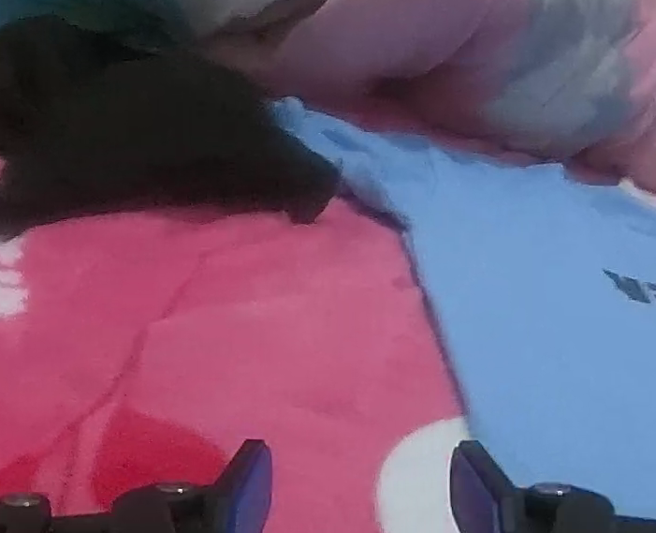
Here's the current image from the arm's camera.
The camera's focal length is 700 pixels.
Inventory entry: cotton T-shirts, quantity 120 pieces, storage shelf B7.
- Where along the depth axis is the spot located at (187,346), counting from the camera? Tell me briefly.
- The spot located at (187,346) sits about 26.3cm away.
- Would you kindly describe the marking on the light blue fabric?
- There is a small dark printed mark on it, partly cut off by the right edge of the photo.
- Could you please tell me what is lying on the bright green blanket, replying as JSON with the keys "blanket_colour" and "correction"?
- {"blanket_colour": "pink", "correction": "The blanket-like fabric is pink with red and white areas, not bright green."}
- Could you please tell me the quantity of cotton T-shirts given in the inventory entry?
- The entry gives a quantity of 120 pieces.
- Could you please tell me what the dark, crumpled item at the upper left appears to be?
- It appears to be a bunched-up piece of black cloth, possibly a garment.
